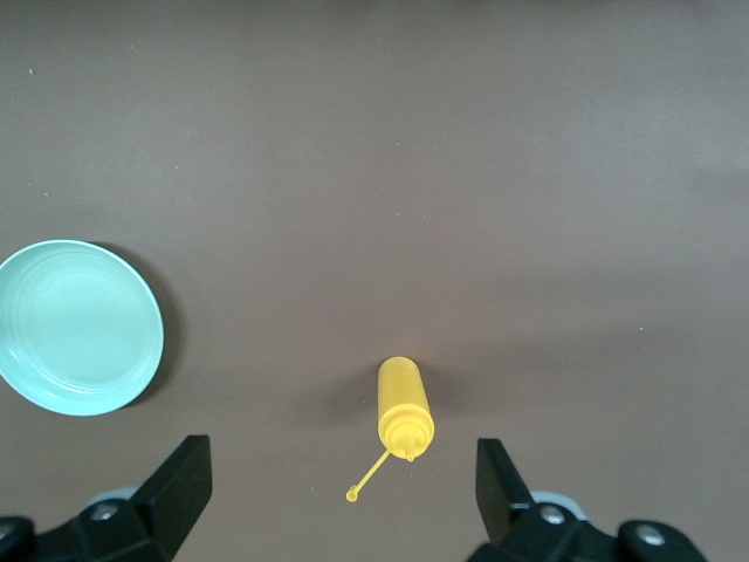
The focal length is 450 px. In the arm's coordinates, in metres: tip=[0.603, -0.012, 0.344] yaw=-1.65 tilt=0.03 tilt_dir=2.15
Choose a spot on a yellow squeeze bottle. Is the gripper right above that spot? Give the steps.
Yellow squeeze bottle: at (406, 424)
Where the gripper would land: (371, 296)
Offset right in the picture ≈ 0.032 m
Offset up in the picture ≈ -0.086 m
Picture right, in the arm's axes = (cos(yaw), sin(yaw)) = (cos(-1.65), sin(-1.65)) = (-0.079, -0.997)
Picture up, in the arm's axes = (-sin(yaw), cos(yaw)) = (0.997, -0.079)
Move = offset right × picture right + offset up × picture up = 0.032 × (-0.079, -0.997) + (-0.086) × (0.997, -0.079) = (-0.088, -0.025) m
New position = tip + move = (0.603, -0.012) + (-0.088, -0.025) = (0.515, -0.037) m
Length of the move = √((-0.088)² + (-0.025)²) = 0.091 m
Lined up (within 0.02 m)? 0.091 ≥ 0.02, so no
